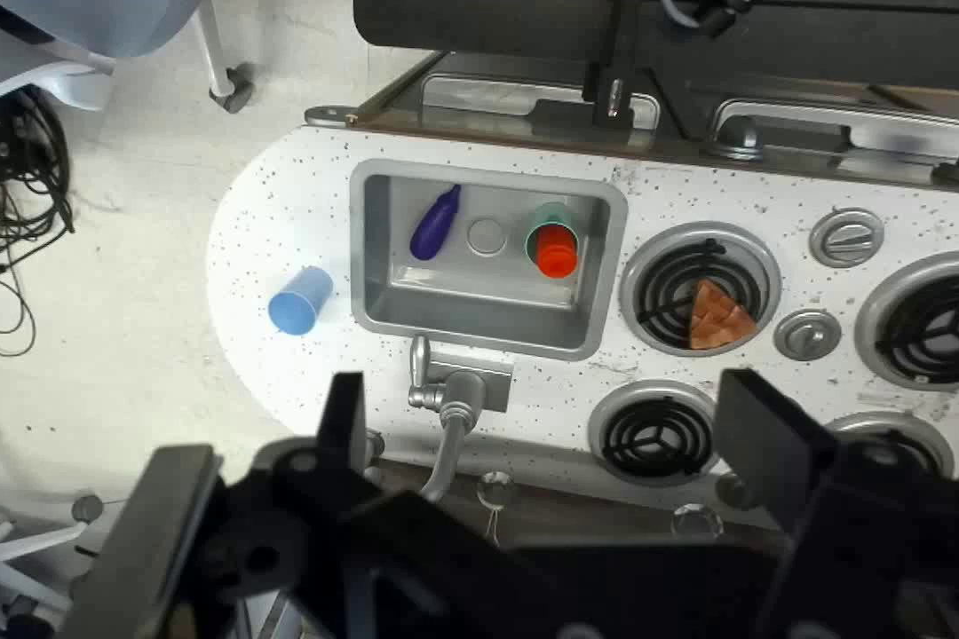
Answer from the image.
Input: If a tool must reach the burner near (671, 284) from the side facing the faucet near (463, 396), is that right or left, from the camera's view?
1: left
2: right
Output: 1: left
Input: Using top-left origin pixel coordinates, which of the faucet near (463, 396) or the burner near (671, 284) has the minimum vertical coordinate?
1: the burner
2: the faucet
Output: 1: the burner
